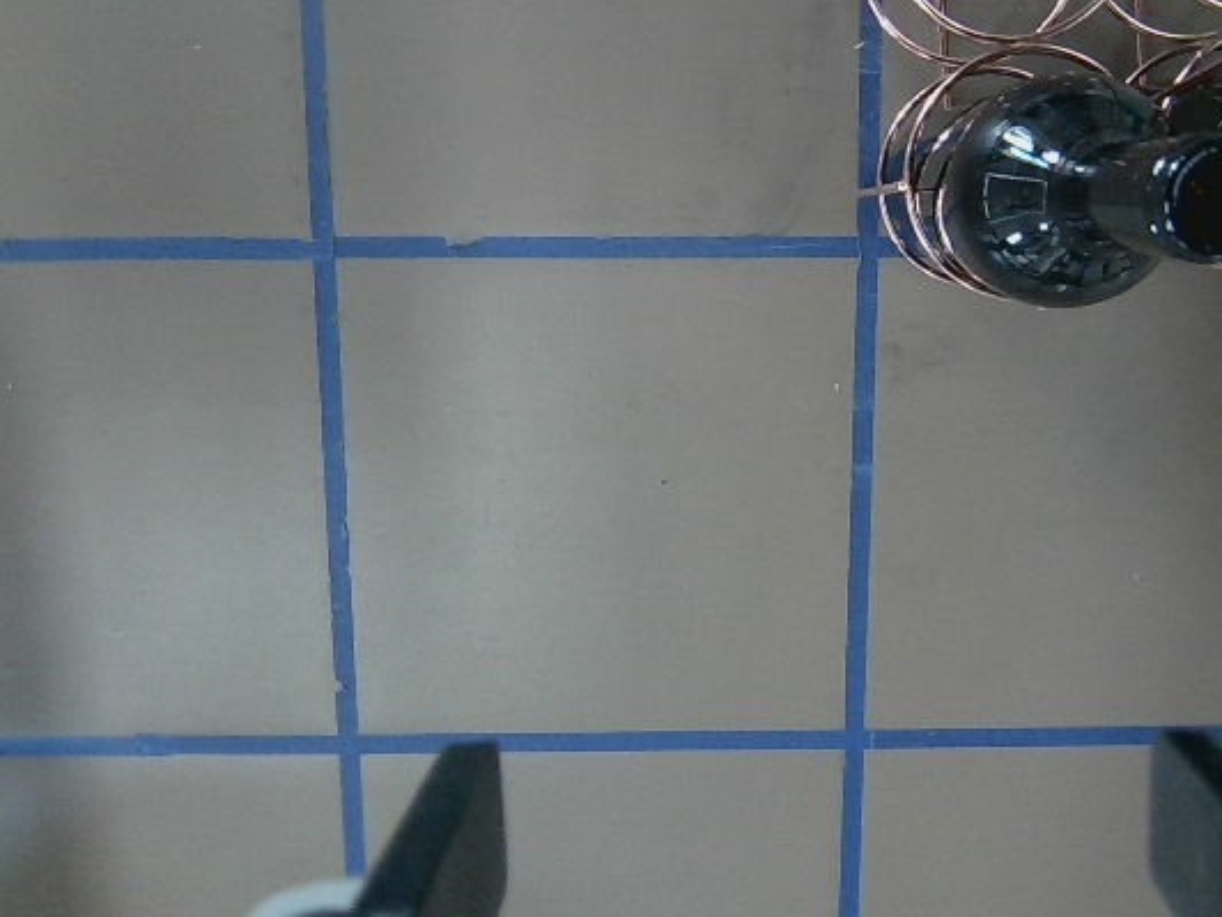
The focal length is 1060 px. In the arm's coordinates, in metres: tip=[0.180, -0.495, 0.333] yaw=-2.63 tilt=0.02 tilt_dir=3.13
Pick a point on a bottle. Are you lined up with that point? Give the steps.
Bottle: pixel (1064, 191)
Going straight down, the gripper lands at: (758, 420)
Gap right in the picture ≈ 0.083 m
Gap up in the picture ≈ 0.093 m
Picture right, in the arm's axes = (cos(yaw), sin(yaw)) = (cos(-2.63), sin(-2.63)) = (-0.872, -0.490)
Picture up, in the arm's axes = (-sin(yaw), cos(yaw)) = (0.490, -0.872)
Move = gap right × picture right + gap up × picture up = 0.083 × (-0.872, -0.490) + 0.093 × (0.490, -0.872) = (-0.027, -0.122) m
Goal = tip + move = (0.180, -0.495) + (-0.027, -0.122) = (0.153, -0.617) m
Length of the move = √((-0.027)² + (-0.122)²) = 0.125 m
Lined up (within 0.02 m)? 0.125 ≥ 0.02, so no
